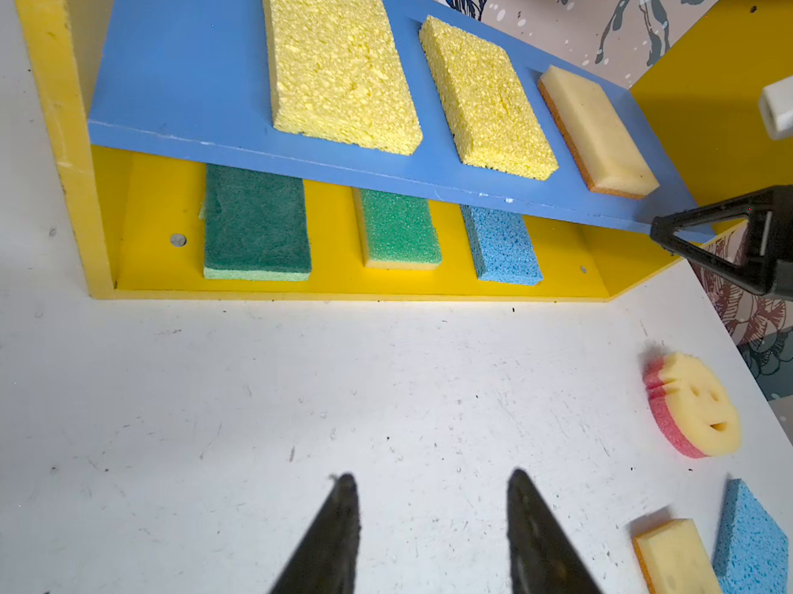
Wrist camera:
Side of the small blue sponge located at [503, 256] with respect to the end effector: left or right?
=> Hmm, right.
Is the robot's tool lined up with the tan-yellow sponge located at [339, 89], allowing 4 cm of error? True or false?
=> false
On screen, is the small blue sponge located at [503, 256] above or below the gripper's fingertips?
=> The small blue sponge located at [503, 256] appears above the gripper's fingertips in the frame.
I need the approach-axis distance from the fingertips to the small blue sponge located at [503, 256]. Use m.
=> Around 0.308 m to go.
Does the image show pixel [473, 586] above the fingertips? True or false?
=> False.
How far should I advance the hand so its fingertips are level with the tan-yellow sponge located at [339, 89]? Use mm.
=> Something like 159 mm.
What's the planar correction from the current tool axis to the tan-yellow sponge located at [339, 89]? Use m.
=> It's 0.047 m left and 0.066 m up.
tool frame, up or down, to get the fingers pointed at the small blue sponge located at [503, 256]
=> It's down in the gripper's frame.
